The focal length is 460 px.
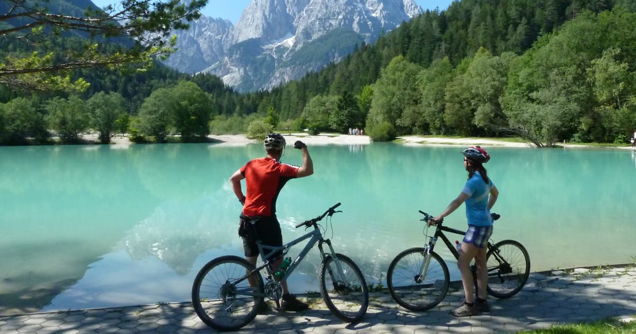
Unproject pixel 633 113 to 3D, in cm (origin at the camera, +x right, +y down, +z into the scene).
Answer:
(2648, -451, 3847)

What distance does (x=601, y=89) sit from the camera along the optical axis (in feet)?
131

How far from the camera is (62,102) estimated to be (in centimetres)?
6662

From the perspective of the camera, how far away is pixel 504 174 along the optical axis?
22.5 metres

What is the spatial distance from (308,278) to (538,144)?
42.0m

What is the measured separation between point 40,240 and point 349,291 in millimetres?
8345

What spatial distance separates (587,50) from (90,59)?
46066mm

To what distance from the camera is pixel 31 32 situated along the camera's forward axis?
785cm

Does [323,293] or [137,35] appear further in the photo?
[137,35]

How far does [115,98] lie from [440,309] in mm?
74661

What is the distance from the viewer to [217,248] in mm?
9180

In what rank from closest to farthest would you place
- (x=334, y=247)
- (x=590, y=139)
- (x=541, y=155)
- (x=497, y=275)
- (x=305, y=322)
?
(x=305, y=322), (x=497, y=275), (x=334, y=247), (x=541, y=155), (x=590, y=139)

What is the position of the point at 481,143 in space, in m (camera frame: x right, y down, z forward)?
(17.38, -2.51, 48.75)

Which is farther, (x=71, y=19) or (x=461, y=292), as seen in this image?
(x=71, y=19)

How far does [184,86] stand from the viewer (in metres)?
73.0

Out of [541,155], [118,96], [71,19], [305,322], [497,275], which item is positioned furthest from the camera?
[118,96]

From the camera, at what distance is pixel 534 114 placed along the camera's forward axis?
4362cm

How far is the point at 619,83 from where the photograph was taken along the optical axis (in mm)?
39031

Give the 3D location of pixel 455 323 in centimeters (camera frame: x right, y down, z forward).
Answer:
(130, 148, 435)

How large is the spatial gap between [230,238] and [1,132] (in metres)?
64.0

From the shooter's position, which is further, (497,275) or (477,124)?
(477,124)

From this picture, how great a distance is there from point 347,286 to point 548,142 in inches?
1713

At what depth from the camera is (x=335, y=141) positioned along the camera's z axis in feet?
231
